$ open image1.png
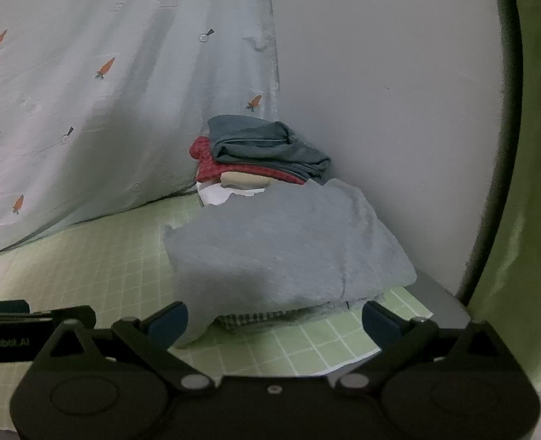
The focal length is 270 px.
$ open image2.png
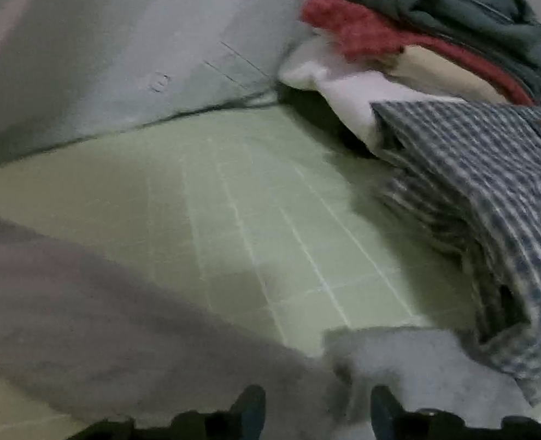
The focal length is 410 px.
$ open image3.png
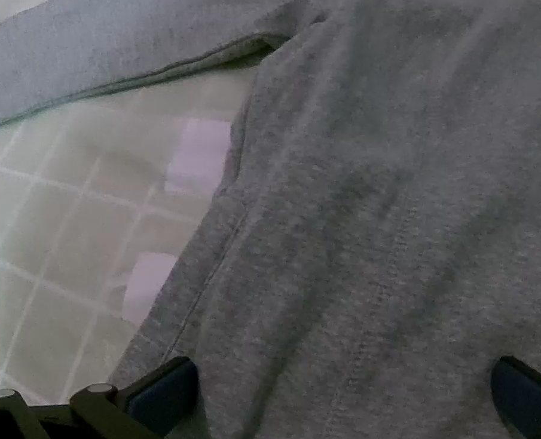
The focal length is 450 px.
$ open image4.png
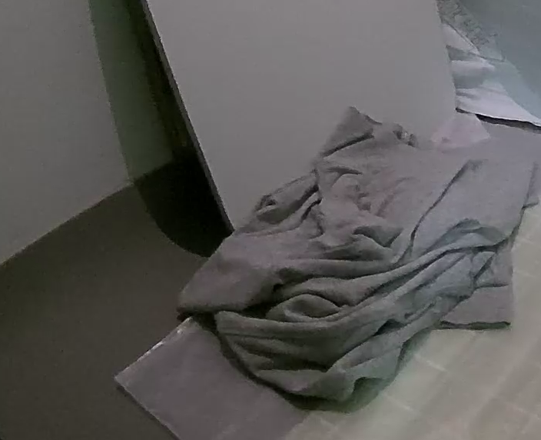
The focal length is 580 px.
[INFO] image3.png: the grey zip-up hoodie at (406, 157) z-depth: 16.8 cm
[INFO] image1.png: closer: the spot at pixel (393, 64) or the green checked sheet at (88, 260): the spot at pixel (393, 64)
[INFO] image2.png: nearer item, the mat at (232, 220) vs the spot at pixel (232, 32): the mat at (232, 220)
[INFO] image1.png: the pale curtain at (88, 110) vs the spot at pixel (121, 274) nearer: the spot at pixel (121, 274)
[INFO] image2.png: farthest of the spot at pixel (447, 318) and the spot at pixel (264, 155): the spot at pixel (264, 155)
